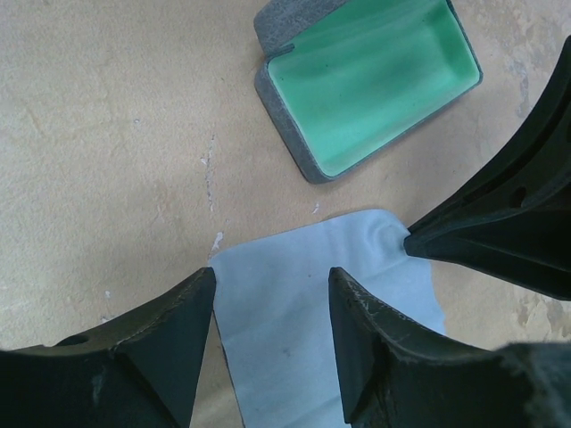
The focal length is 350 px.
<question>Camera distance of the surface at column 118, row 112?
[A] 7.5cm
[B] 14.3cm</question>
<answer>B</answer>
<question>From the camera's point of view, is the surface at column 453, row 244 or the surface at column 101, row 148 farther away?
[A] the surface at column 101, row 148
[B] the surface at column 453, row 244</question>
<answer>B</answer>
<question>Straight-line distance, the surface at column 197, row 133 to the surface at column 335, row 284?
[A] 13.0cm
[B] 9.1cm</question>
<answer>B</answer>
